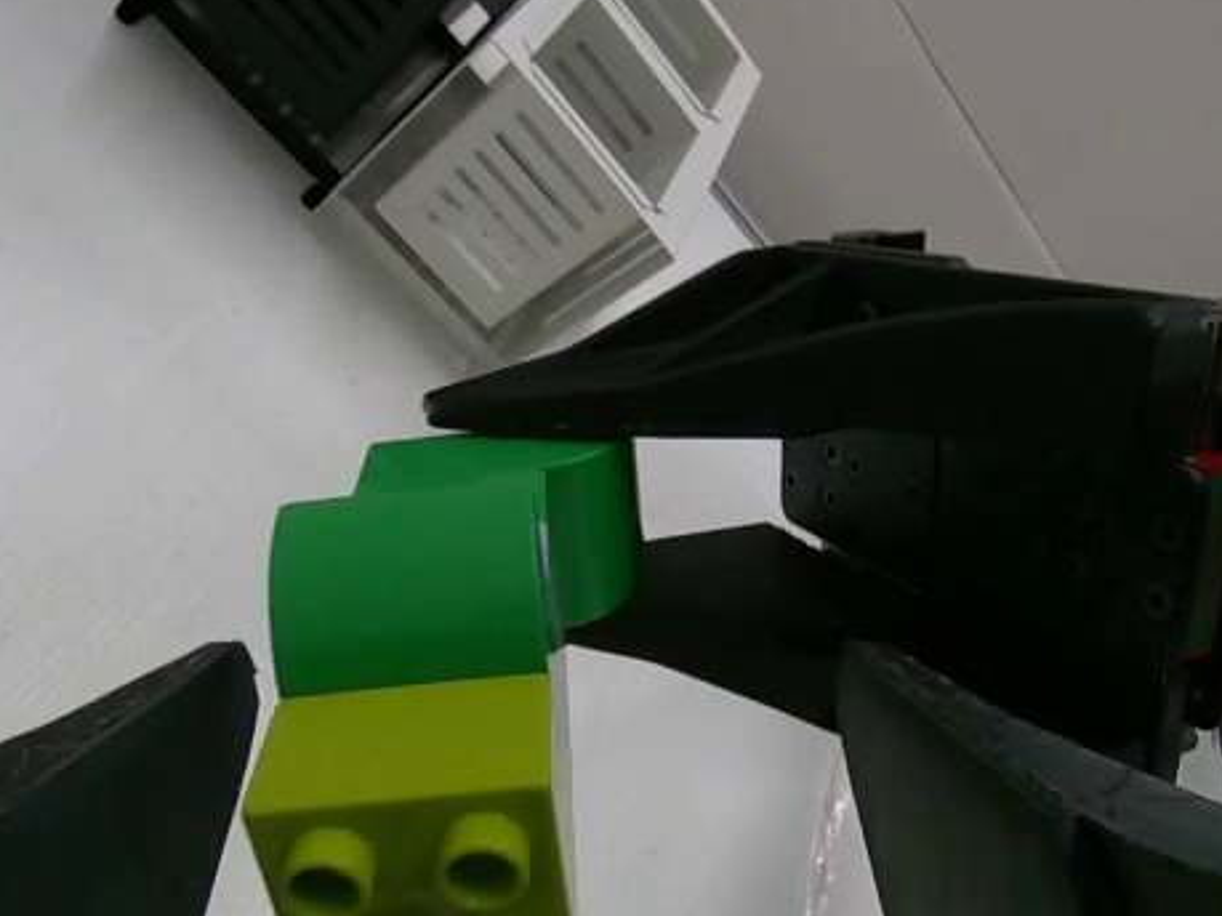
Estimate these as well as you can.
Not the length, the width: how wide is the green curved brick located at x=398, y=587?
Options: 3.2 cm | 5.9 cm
3.2 cm
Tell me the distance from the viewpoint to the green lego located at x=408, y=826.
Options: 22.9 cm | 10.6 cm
10.6 cm
